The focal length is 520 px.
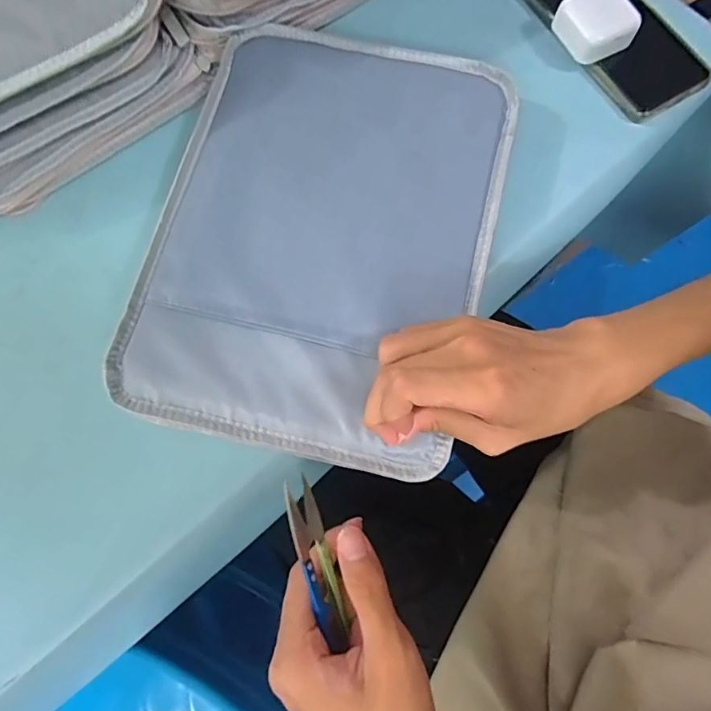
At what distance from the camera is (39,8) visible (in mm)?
329

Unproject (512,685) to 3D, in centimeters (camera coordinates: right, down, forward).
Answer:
(12.8, 27.0, 42.8)

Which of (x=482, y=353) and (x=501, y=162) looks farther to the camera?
(x=501, y=162)

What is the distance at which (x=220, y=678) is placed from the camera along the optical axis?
594 millimetres

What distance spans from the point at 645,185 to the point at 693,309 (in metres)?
0.318

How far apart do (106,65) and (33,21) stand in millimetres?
47

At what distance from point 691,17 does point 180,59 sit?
1.434ft

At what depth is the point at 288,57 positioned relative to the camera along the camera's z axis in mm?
397

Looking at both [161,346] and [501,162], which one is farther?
[501,162]

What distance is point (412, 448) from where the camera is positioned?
33.7 cm

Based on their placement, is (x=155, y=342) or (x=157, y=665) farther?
(x=157, y=665)

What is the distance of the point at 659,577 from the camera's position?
1.397 ft

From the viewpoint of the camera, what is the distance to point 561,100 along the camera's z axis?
1.414 ft

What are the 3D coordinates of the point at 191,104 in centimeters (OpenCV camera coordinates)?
(-13.2, -20.2, 41.3)

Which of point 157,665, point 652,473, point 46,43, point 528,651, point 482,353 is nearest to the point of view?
point 482,353

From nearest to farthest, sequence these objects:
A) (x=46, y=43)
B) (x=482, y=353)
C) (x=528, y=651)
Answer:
(x=482, y=353) < (x=46, y=43) < (x=528, y=651)

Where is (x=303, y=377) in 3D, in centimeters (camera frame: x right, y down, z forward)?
(-3.4, 1.5, 33.9)

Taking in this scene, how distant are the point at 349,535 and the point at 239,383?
120mm

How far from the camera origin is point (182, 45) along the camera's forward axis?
1.297 ft

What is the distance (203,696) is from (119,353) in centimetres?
44.7

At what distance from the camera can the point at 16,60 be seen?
0.324 meters

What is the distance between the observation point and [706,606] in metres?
0.371

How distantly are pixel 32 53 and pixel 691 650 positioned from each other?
0.585 meters
